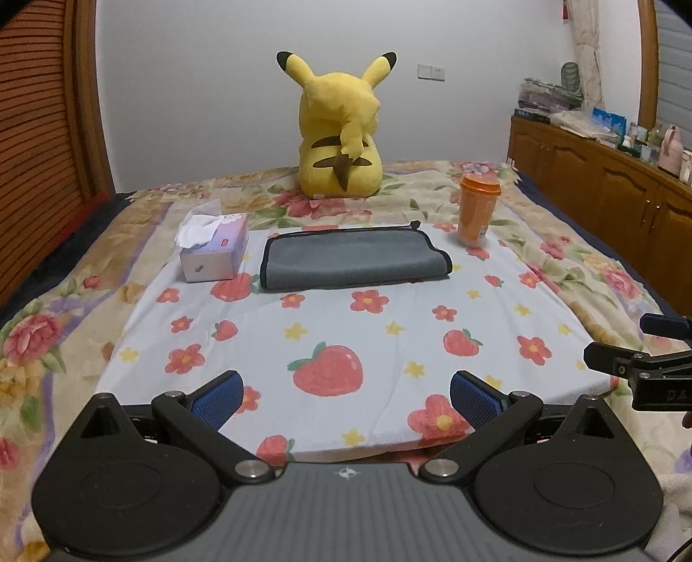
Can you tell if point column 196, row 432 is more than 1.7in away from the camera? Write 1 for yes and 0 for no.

1

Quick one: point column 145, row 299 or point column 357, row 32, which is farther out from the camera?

point column 357, row 32

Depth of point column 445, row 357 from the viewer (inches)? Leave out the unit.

14.6

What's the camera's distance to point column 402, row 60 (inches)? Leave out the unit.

56.4

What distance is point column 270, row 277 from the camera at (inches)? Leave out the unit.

18.1

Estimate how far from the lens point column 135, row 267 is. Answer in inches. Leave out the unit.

21.5

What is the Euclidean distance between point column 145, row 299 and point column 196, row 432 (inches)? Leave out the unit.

18.5

